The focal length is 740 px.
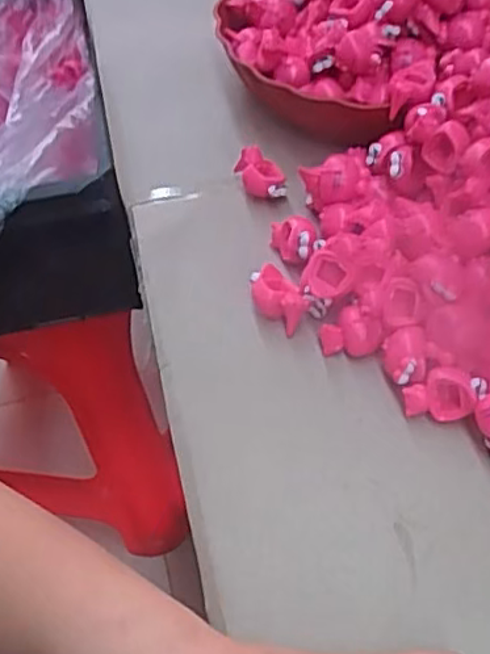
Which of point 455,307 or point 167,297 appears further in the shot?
point 167,297

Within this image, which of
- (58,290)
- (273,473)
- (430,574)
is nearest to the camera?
(430,574)

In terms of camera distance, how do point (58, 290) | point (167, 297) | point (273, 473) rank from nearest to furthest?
point (273, 473) < point (167, 297) < point (58, 290)

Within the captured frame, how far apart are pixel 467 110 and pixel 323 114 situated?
0.089 metres

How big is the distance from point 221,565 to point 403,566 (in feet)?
0.249

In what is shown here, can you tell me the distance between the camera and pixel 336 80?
1.523 feet

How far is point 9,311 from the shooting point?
73.9 centimetres

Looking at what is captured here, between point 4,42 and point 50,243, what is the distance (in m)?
0.445

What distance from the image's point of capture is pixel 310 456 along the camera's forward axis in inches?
13.42

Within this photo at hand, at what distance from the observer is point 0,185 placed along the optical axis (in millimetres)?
629

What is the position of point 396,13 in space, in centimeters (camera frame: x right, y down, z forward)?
(8.9, -18.3, 44.9)

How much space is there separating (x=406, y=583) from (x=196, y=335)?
16.7 cm

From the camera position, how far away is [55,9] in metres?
0.993

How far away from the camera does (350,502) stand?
32.6cm

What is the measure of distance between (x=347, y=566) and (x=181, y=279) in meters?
0.189

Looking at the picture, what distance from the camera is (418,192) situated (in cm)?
42.1

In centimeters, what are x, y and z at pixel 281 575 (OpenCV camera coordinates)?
(1.5, 10.4, 30.1)

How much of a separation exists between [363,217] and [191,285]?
0.334ft

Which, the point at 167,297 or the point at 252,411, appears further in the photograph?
the point at 167,297

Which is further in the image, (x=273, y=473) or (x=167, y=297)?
(x=167, y=297)

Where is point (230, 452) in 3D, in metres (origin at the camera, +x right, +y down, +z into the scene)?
(-0.007, 0.059, 0.345)

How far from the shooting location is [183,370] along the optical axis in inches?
14.81

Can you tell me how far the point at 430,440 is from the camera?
34.3 centimetres
